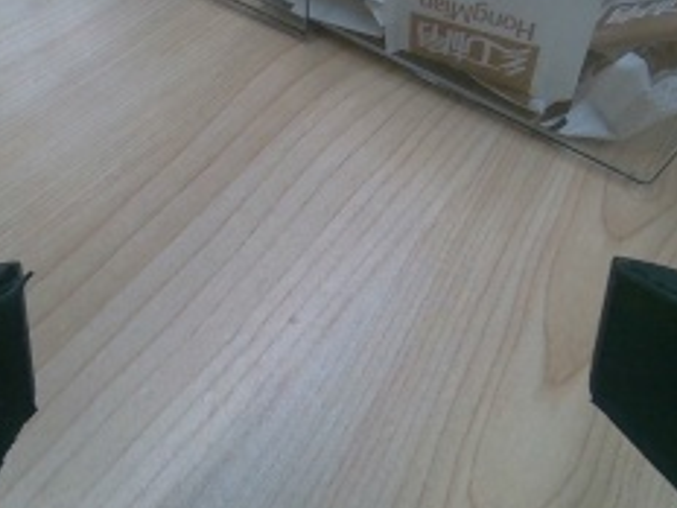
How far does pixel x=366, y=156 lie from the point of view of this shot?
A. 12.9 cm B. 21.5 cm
B.
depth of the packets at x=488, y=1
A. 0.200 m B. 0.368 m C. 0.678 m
A.
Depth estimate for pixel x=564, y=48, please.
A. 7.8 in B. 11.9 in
A.
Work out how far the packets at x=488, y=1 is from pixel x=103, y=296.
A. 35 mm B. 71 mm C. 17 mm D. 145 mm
D.
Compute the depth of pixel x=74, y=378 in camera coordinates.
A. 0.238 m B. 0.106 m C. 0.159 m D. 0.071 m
C.
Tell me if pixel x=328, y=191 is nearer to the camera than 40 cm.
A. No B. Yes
B.
